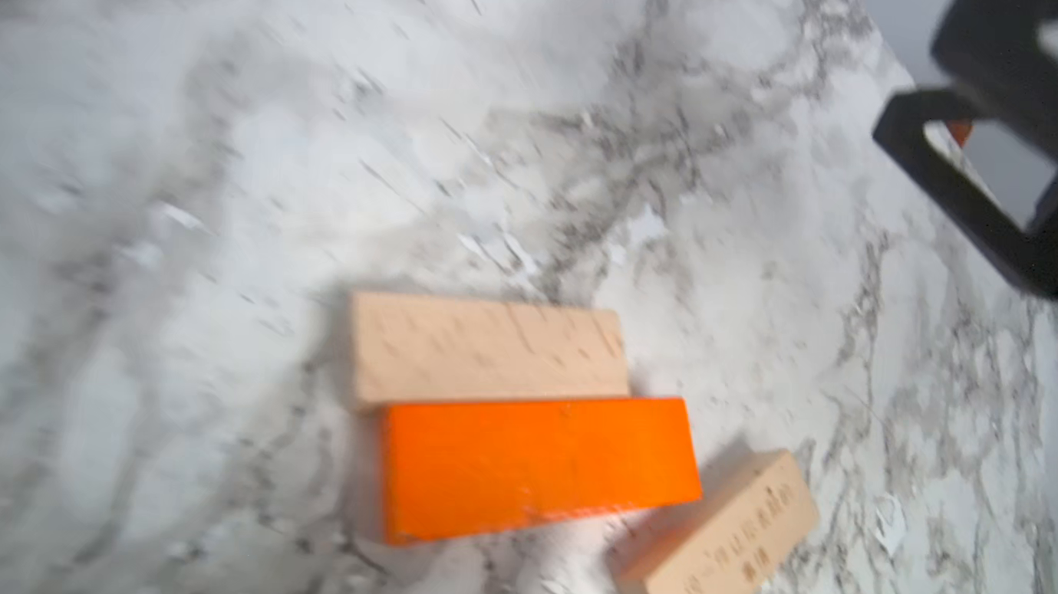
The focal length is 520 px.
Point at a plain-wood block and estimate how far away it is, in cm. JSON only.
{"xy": [485, 351], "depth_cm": 13.5}
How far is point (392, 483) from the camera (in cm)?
11.6
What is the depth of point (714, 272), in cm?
20.9
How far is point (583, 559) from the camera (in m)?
0.149
